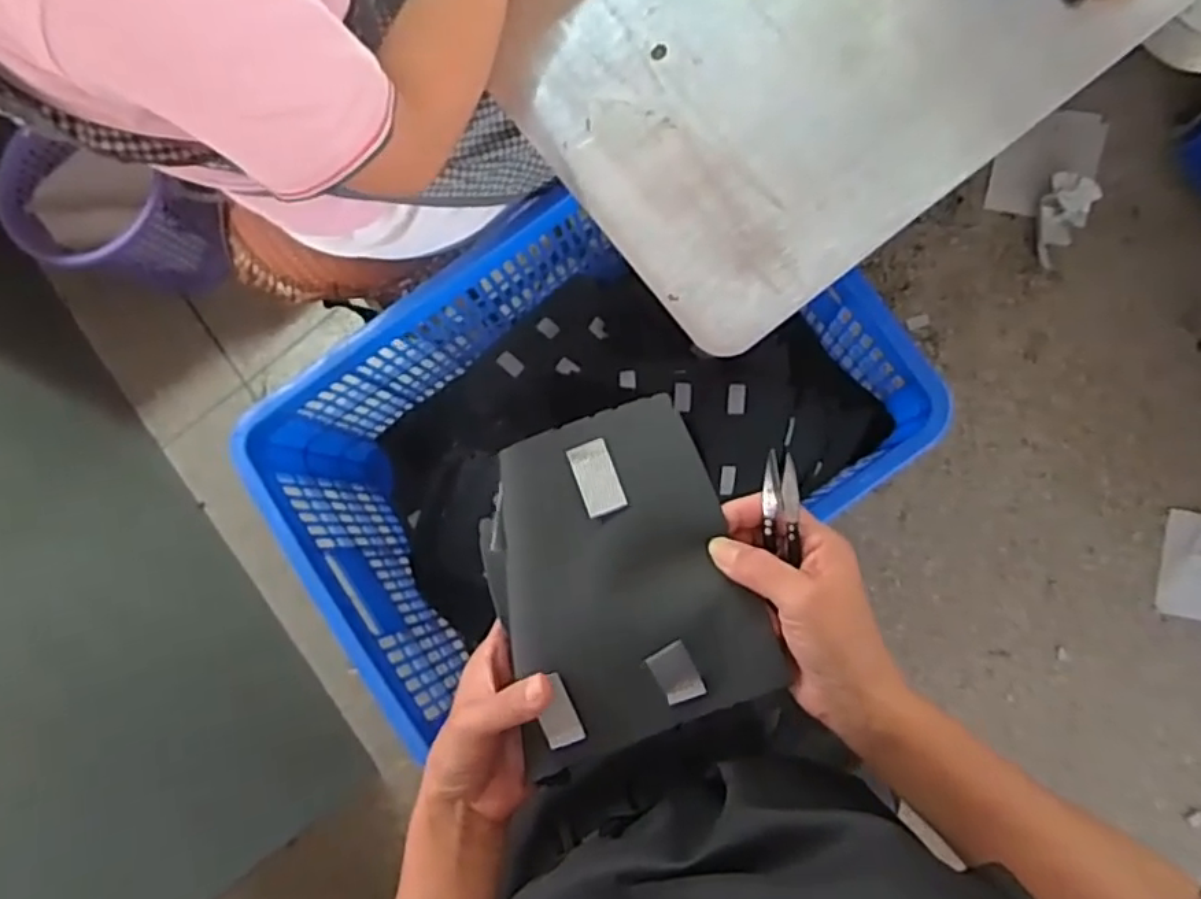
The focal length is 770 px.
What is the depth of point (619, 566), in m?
0.38
